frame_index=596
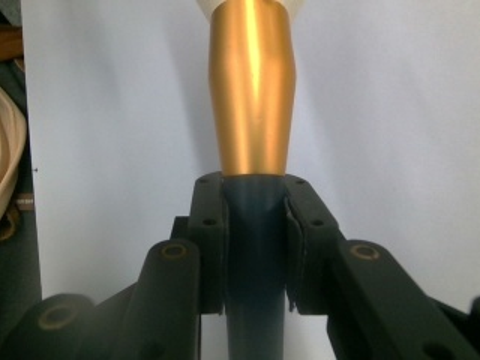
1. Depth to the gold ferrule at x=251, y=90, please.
Looking through the camera, the gold ferrule at x=251, y=90 is about 7.4 cm away.
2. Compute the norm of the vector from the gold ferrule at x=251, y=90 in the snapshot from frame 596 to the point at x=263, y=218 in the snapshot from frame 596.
Between the gold ferrule at x=251, y=90 in the snapshot from frame 596 and the point at x=263, y=218 in the snapshot from frame 596, the distance is 2.9 cm.
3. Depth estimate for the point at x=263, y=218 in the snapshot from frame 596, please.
The point at x=263, y=218 in the snapshot from frame 596 appears at a camera distance of 7.5 cm.
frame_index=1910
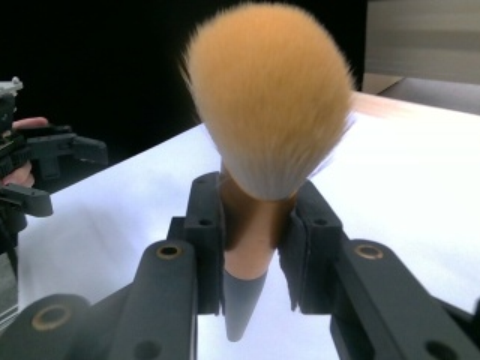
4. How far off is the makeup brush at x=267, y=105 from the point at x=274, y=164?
The distance separating the point at x=274, y=164 and the makeup brush at x=267, y=105 is roughly 1.2 cm.
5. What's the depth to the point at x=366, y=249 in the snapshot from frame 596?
The camera's distance to the point at x=366, y=249 in the snapshot from frame 596 comes out to 7.0 cm.
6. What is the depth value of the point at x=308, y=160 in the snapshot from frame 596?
The distance from the camera to the point at x=308, y=160 in the snapshot from frame 596 is 16.3 cm.
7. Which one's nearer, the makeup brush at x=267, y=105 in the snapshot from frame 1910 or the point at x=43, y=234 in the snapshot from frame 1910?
From the camera's viewpoint, the closer of the makeup brush at x=267, y=105 in the snapshot from frame 1910 and the point at x=43, y=234 in the snapshot from frame 1910 is the makeup brush at x=267, y=105 in the snapshot from frame 1910.
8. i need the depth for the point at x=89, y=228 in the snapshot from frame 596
The camera's distance to the point at x=89, y=228 in the snapshot from frame 596 comes out to 16.6 cm.
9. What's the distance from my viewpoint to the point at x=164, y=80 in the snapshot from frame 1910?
From the look of it, the point at x=164, y=80 in the snapshot from frame 1910 is 113.6 cm from the camera.
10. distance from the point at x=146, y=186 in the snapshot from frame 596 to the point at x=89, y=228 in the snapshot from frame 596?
In the real scene, the point at x=146, y=186 in the snapshot from frame 596 and the point at x=89, y=228 in the snapshot from frame 596 are separated by 3.7 cm, point to point.
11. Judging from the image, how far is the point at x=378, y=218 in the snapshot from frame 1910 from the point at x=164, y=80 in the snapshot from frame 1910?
The straight-line distance between the point at x=378, y=218 in the snapshot from frame 1910 and the point at x=164, y=80 in the snapshot from frame 1910 is 99.1 cm.
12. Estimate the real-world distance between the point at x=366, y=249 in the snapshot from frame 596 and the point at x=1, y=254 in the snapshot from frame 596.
The distance of the point at x=366, y=249 in the snapshot from frame 596 from the point at x=1, y=254 in the snapshot from frame 596 is about 25.6 cm.
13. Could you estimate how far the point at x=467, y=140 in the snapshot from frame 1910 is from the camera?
From where the picture was taken, the point at x=467, y=140 in the snapshot from frame 1910 is about 39.2 cm away.
